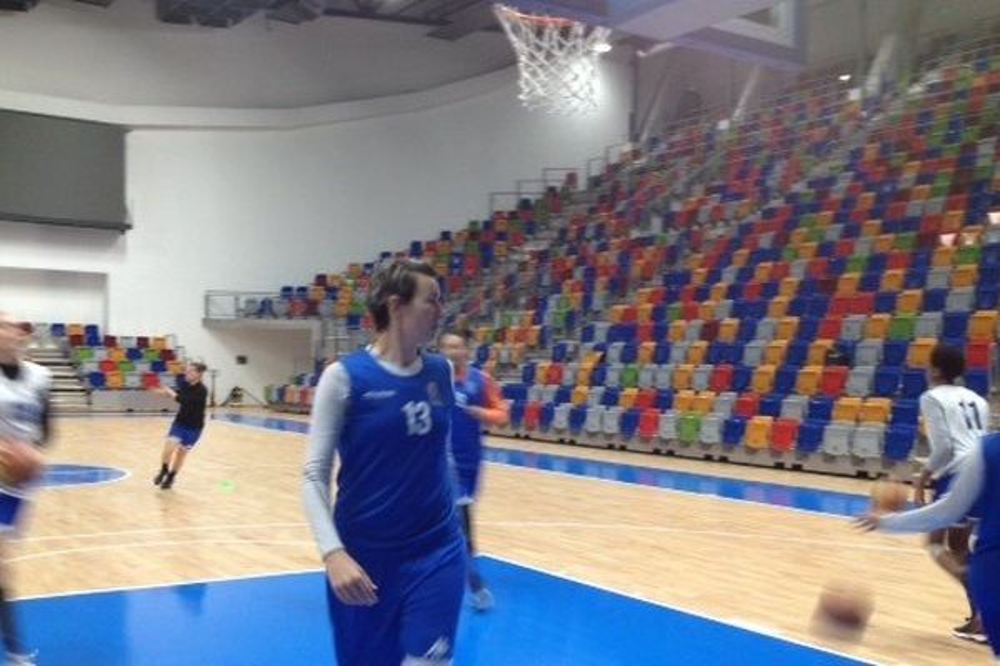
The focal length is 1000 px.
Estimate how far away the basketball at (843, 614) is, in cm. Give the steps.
Edge pixels: (814, 612), (872, 612)
Real size ≈ 18.2 cm
Size in pixels = 872 - 814 = 58 px
Distance from the camera = focal length * real size / size in pixels = 1000 * 18.2 / 58 = 313.8 cm
